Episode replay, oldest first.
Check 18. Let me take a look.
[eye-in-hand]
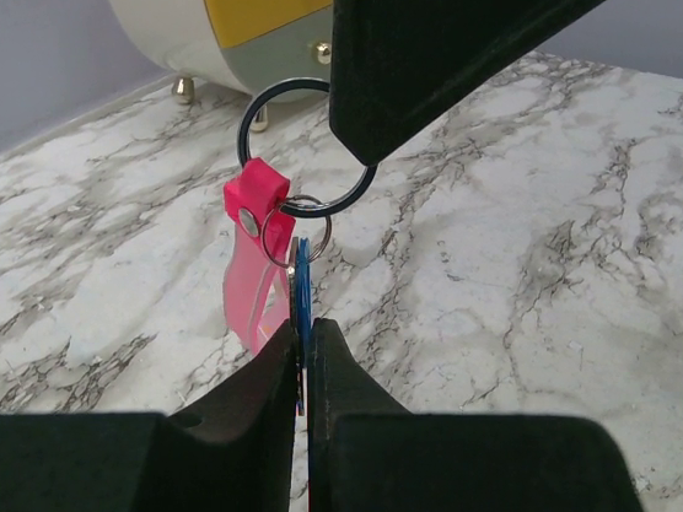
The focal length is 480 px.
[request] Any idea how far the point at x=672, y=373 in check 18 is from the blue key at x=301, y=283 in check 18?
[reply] Approximately 9.6 in.
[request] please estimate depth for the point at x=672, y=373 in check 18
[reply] Approximately 10.4 in.
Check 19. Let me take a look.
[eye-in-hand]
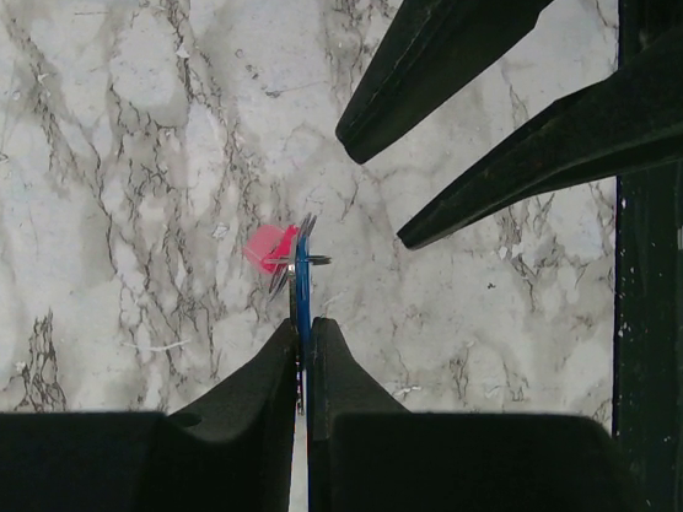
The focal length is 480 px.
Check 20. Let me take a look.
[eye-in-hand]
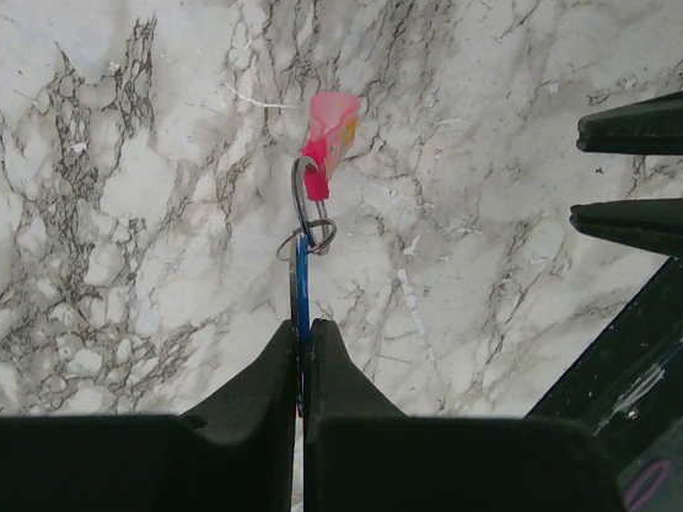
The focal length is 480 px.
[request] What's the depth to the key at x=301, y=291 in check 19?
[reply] Approximately 4.8 in.
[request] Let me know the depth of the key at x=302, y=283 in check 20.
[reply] Approximately 5.2 in.
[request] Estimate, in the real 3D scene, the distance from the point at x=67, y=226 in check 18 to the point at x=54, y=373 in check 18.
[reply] Approximately 6.2 in.
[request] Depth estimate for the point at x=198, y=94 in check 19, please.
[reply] Approximately 12.5 in.
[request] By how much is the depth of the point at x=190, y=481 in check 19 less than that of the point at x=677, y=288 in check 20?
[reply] 12.9 in.
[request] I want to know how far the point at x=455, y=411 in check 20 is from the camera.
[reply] Approximately 16.3 in.
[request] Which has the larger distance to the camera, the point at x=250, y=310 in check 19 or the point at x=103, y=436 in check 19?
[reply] The point at x=250, y=310 in check 19.
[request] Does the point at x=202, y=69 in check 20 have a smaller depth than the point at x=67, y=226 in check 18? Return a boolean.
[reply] True
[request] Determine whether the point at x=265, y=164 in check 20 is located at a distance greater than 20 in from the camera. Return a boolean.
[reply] False
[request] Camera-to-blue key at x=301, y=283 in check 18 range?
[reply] Approximately 4.9 in.
